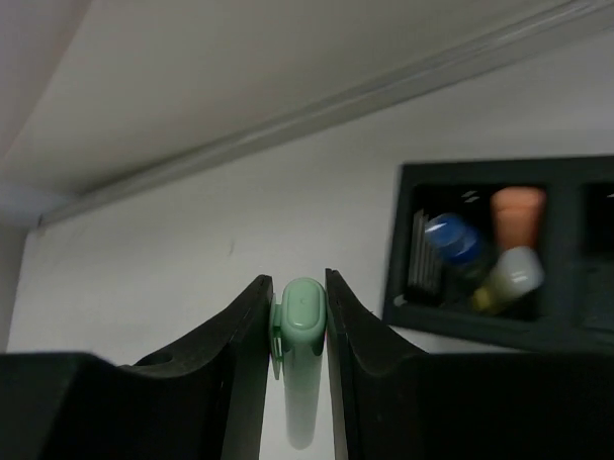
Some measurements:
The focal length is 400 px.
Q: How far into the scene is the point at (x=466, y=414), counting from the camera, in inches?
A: 1.2 in
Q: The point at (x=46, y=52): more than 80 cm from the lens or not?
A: No
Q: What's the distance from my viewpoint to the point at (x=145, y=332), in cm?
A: 54.3 cm
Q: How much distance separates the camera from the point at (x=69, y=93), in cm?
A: 44.8 cm
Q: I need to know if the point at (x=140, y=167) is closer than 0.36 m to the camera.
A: No
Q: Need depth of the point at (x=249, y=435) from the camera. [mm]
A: 93 mm
